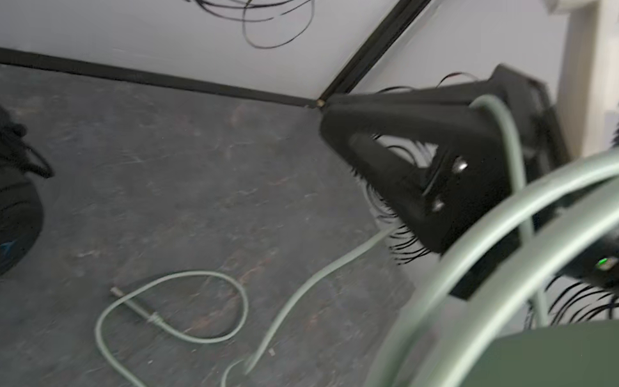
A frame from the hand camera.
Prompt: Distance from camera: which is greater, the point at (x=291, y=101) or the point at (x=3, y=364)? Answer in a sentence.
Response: The point at (x=291, y=101) is further.

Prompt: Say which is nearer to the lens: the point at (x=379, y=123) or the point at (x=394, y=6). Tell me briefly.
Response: The point at (x=379, y=123), by the look of it.

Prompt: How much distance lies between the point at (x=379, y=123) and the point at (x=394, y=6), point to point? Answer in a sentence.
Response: My estimate is 27.2 inches.

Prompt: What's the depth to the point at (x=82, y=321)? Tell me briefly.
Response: Looks like 16.4 inches.

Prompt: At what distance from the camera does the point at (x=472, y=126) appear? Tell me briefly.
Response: 6.7 inches.

